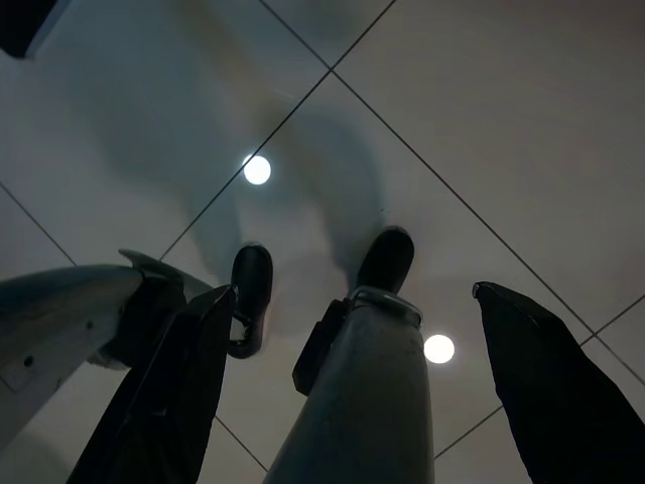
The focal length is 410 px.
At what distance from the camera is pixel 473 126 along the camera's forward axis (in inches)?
23.13

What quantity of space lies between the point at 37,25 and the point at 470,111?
730 mm

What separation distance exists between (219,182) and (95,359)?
15.51 inches

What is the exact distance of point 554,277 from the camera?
1.944 ft

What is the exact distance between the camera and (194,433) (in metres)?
0.08

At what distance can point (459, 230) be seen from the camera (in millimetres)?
608

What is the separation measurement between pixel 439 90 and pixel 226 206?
373 mm

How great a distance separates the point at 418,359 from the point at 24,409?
0.22 metres

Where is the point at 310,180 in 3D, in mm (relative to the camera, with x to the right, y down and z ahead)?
(-17, -86, 639)

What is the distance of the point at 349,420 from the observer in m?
0.16

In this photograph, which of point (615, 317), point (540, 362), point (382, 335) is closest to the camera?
point (540, 362)

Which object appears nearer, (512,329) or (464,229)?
(512,329)

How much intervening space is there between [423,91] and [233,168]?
31.6 cm

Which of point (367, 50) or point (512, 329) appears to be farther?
point (367, 50)

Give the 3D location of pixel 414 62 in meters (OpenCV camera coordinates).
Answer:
(0.134, -0.251, 0.592)

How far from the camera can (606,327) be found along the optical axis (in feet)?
1.94

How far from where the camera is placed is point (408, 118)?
603 mm

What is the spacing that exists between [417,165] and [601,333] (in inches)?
14.18

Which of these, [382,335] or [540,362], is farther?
[382,335]

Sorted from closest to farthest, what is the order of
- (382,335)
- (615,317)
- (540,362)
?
(540,362) < (382,335) < (615,317)

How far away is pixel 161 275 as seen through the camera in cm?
37.0

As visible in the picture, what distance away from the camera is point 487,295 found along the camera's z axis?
0.349ft

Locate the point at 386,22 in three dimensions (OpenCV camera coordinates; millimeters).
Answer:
(94, -311, 597)
